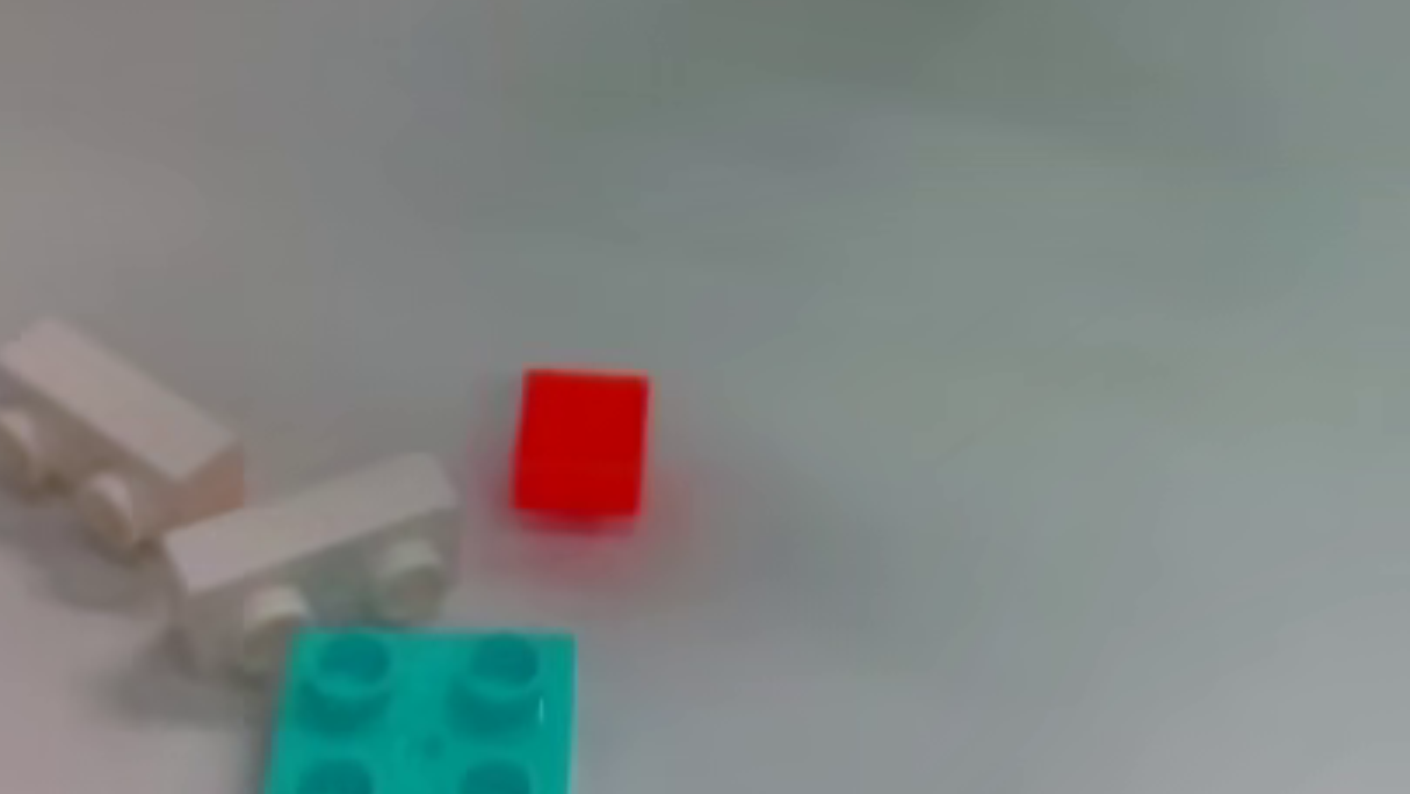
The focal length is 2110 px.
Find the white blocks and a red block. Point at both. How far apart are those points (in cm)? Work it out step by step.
White blocks: at (217, 492), depth: about 24.8 cm
Red block: at (583, 444), depth: about 25.9 cm
Difference in the image plane: about 4.1 cm
Depth difference = 25.9 - 24.8 = 1.1 cm
Straight-line distance = sqrt(difference in the image plane^2 + depth difference^2) = sqrt(4.1^2 + 1.1^2) = 4.2 cm
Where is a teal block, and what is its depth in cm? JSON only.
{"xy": [412, 781], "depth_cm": 22.3}
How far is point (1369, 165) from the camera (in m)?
0.34
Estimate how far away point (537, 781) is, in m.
0.22
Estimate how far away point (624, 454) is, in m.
0.26
